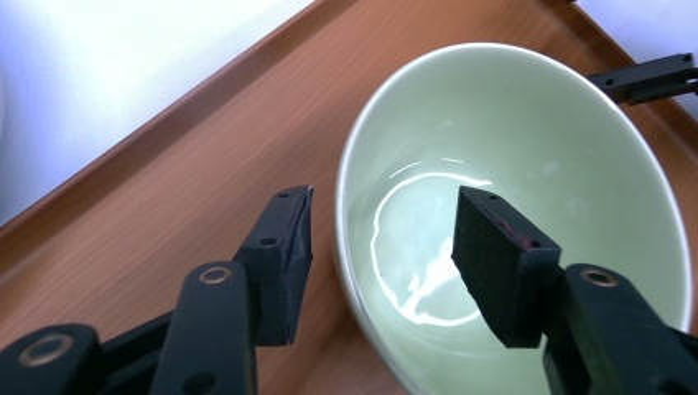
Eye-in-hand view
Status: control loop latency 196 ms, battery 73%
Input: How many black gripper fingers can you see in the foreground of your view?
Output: There are two black gripper fingers in the foreground.
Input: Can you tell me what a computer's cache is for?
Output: A cache keeps frequently used data close at hand so that it can be accessed more quickly.
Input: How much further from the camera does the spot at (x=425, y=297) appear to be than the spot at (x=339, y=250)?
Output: 6.6 centimeters
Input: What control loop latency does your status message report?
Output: 196 ms
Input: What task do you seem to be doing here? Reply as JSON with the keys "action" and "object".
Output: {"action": "grasp by the rim", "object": "pale green bowl"}
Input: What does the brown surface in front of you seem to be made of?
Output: Wood, or a wood-look material
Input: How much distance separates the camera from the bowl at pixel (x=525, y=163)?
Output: 15.5 centimeters
